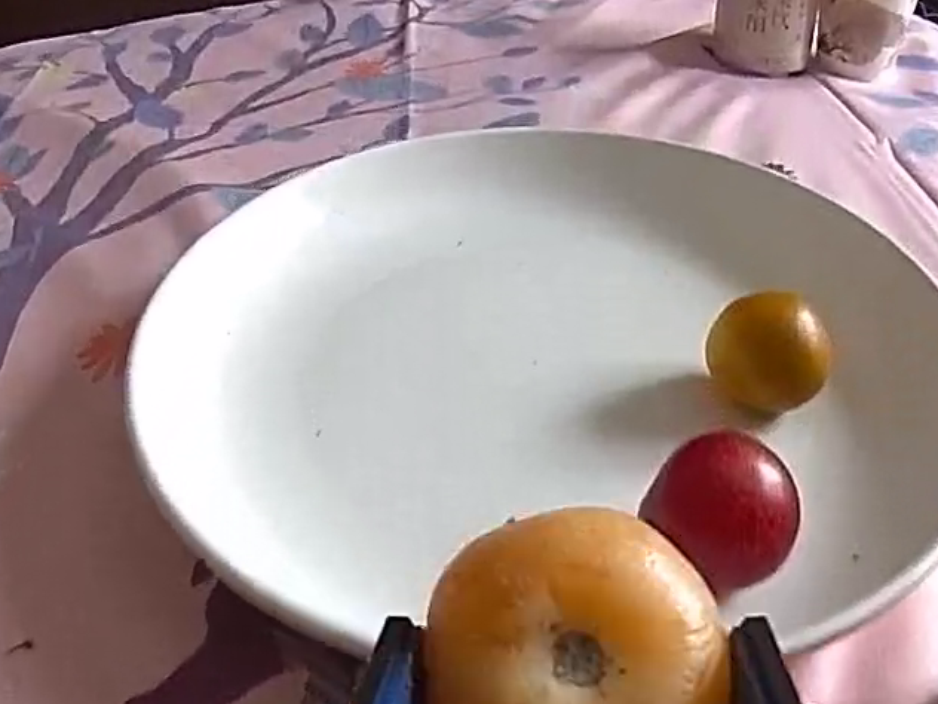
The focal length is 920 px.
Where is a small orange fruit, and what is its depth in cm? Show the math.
Location: (769, 352)
Edges: (711, 381), (824, 325)
Size in the image = √((824 − 711)² + (381 − 325)²) = 126 px
Actual size ≈ 3.9 cm
Distance from the camera = focal length × actual size ÷ size in the image = 920 × 3.9 ÷ 126 = 28.5 cm
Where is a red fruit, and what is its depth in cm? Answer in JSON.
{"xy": [722, 508], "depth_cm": 20.7}
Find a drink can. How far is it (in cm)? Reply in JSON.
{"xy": [769, 0], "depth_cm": 51.3}
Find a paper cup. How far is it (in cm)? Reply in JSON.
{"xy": [873, 3], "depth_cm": 51.3}
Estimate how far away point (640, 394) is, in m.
0.287
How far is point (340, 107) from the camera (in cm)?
47.2
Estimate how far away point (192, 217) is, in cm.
36.5
